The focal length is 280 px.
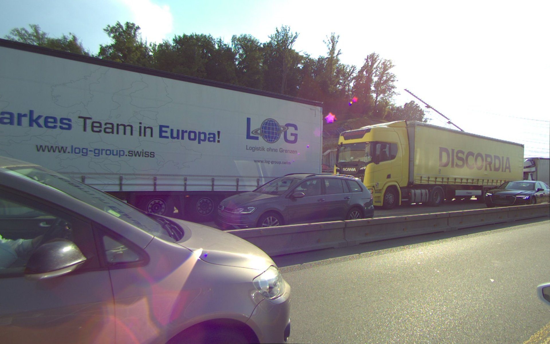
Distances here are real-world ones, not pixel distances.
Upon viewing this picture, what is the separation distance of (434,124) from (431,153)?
1.47 m

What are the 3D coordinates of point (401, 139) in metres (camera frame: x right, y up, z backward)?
(5.79, 1.54, -13.16)

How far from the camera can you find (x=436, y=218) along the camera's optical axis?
786cm

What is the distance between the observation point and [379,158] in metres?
12.3

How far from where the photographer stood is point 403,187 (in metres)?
13.6

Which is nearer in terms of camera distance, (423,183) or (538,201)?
(538,201)

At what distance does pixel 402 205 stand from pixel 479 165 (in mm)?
7664

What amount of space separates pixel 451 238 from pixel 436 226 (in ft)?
3.54

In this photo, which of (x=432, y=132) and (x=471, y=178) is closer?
(x=432, y=132)

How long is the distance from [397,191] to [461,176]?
5931 millimetres

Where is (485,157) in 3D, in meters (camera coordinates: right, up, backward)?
(13.11, 0.98, -17.73)

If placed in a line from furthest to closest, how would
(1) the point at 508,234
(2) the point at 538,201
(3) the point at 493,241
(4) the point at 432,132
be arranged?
1. (4) the point at 432,132
2. (2) the point at 538,201
3. (1) the point at 508,234
4. (3) the point at 493,241

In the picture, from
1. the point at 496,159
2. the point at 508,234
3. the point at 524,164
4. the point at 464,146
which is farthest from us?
the point at 524,164

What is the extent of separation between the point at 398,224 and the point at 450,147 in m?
10.9

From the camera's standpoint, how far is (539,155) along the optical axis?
2384cm

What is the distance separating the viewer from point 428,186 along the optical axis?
47.4 ft

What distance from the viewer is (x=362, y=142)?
1426 centimetres

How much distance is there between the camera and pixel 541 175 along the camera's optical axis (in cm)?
2400

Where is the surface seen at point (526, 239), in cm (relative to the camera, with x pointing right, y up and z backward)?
(604, -152, -681)

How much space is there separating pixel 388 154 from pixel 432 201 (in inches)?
165

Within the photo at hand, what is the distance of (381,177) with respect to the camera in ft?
40.8

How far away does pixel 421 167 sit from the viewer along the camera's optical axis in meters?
13.9

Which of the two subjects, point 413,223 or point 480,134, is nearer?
point 413,223
